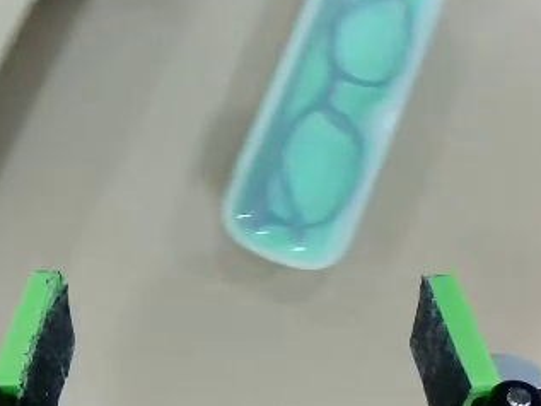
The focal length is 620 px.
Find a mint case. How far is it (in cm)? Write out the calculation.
Location: (338, 101)
Edges: (274, 76), (397, 125)
Size in pixels = √((397 − 274)² + (125 − 76)²) = 132 px
Physical size ≈ 6.8 cm
Depth = focal length × physical size ÷ size in pixels = 620 × 6.8 ÷ 132 = 31.9 cm
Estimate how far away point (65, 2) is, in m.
0.276
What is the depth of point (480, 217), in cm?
31.8
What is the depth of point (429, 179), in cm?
31.2
